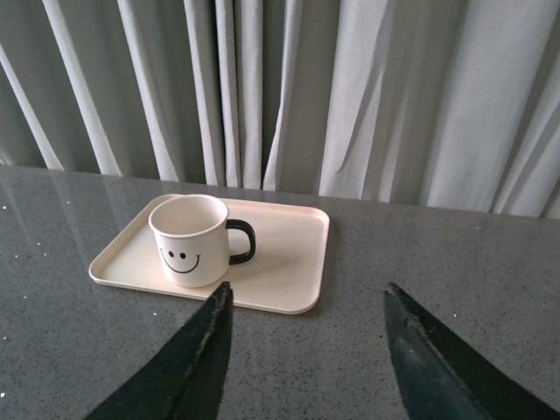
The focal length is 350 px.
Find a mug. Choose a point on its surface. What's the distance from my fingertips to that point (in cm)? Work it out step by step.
Where the fingertips would meet: pixel (307, 292), depth ≈ 10.0 cm
Mug: pixel (189, 225), depth ≈ 46.7 cm
Ahead = object depth - fingertip depth = 46.7 - 10.0 = 36.7 cm
Right of the fingertips ≈ -13.0 cm
Down from the fingertips ≈ -0.7 cm
Total distance = √(ahead² + right² + down²) = √(36.7² + (-13.0)² + (-0.7)²) = 38.9 cm
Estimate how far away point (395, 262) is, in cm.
48.0
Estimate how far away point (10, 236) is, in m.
0.541
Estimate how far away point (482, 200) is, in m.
0.565
